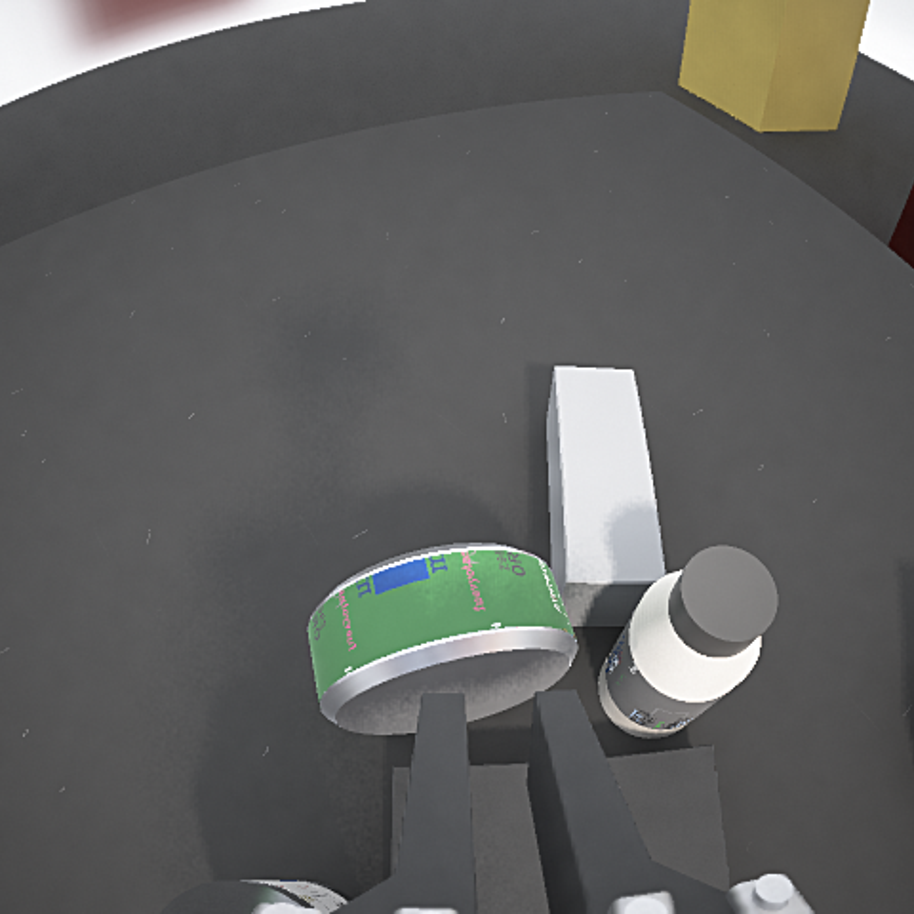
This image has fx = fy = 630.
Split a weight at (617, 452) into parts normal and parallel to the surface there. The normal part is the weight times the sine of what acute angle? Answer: 90 deg
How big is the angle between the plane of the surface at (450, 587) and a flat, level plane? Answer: 7 deg
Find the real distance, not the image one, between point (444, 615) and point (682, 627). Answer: 6.7 cm
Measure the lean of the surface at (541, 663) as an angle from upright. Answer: 0 deg
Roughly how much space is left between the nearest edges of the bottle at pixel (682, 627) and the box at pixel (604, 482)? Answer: 0.5 cm
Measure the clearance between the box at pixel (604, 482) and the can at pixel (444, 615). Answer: 0.6 cm
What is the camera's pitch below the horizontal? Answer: 52 deg
